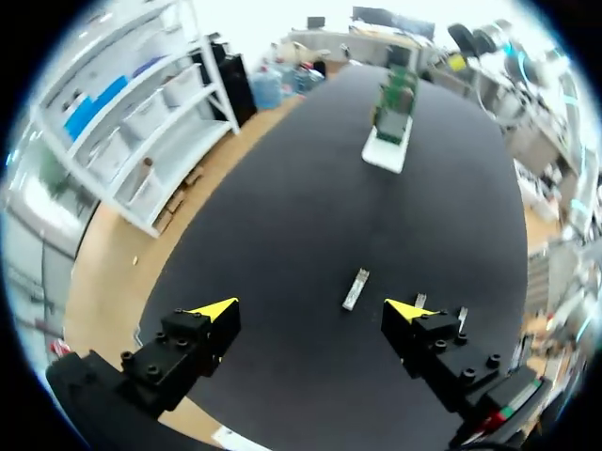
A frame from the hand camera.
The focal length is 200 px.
depth order pixel column 276, row 88 vs pixel column 229, row 198 - farther	pixel column 276, row 88
depth order the circuit boards at column 395, row 99 vs pixel column 439, row 170 - farther	pixel column 439, row 170
depth order pixel column 154, row 228 vs pixel column 227, row 216 - farther	pixel column 154, row 228
pixel column 460, row 272 depth estimate	244 mm
distance the circuit boards at column 395, row 99 to pixel column 276, row 88	1835 mm
